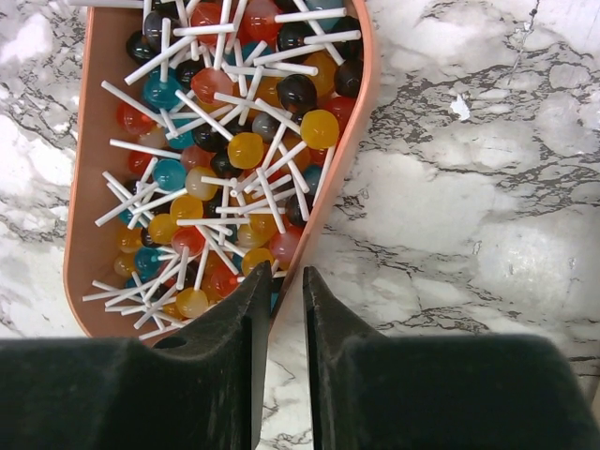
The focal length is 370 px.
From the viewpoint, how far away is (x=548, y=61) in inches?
5.03

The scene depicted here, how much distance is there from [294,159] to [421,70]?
0.195 feet

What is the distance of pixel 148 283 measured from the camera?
186 millimetres

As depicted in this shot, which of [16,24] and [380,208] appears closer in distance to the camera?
[380,208]

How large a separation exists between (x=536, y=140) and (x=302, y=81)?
0.295ft

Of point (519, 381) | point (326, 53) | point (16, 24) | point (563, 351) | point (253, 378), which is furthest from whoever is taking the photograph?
point (16, 24)

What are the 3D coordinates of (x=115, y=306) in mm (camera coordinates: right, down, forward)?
(-98, 41, 191)

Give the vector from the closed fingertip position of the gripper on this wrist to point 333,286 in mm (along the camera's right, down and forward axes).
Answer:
(21, 9, 32)

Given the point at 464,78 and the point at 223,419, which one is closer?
the point at 223,419

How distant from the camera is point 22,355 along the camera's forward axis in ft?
0.109

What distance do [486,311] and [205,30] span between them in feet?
0.523

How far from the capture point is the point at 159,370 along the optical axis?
42 mm

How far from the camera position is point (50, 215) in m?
0.224

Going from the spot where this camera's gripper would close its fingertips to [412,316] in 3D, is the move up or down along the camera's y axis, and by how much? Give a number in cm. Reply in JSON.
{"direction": "down", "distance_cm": 2.2}

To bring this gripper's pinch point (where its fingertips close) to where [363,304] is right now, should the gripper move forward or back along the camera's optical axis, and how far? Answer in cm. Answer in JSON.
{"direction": "forward", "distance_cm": 3.0}

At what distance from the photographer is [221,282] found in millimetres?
171

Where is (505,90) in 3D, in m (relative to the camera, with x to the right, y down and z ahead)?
(0.075, -0.051, 0.134)

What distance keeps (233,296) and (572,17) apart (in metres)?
0.144

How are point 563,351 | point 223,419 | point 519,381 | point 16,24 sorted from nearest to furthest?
point 519,381
point 223,419
point 563,351
point 16,24

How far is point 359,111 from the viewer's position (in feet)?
0.362

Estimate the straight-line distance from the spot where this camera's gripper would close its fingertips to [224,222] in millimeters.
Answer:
35

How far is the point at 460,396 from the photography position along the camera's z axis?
0.030 meters

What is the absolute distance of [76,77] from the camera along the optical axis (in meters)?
0.187

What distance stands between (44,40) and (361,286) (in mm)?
203

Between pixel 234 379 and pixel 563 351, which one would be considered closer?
pixel 234 379

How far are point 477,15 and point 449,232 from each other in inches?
3.24

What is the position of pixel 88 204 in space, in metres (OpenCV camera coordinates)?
(-0.096, -0.010, 0.163)
